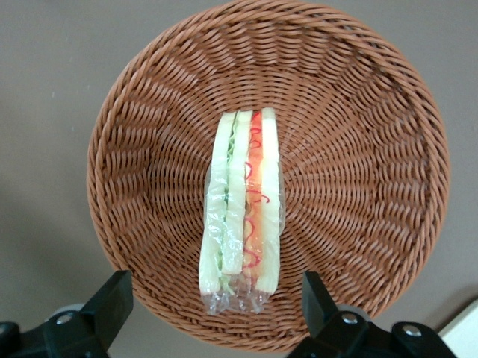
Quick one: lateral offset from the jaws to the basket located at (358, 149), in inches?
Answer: right: 4.7 in
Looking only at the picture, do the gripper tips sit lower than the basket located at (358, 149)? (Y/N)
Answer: Y
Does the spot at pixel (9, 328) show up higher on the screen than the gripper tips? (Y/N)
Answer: N
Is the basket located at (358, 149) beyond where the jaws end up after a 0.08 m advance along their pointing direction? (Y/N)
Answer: Y
